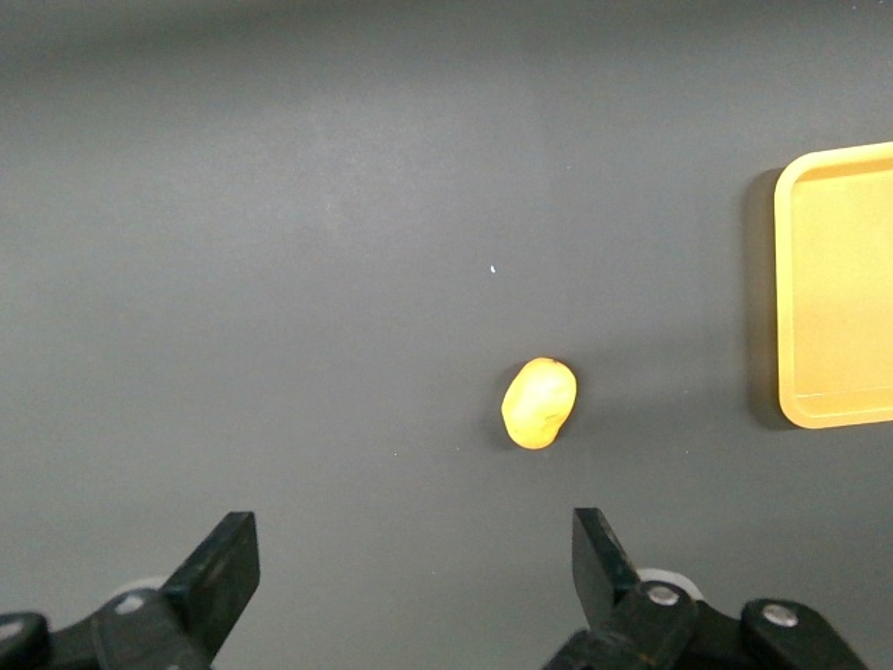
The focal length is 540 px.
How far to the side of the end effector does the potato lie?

For the potato: 9.4 centimeters to the right.

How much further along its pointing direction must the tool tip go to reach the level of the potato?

About 34.2 centimeters along the axis.

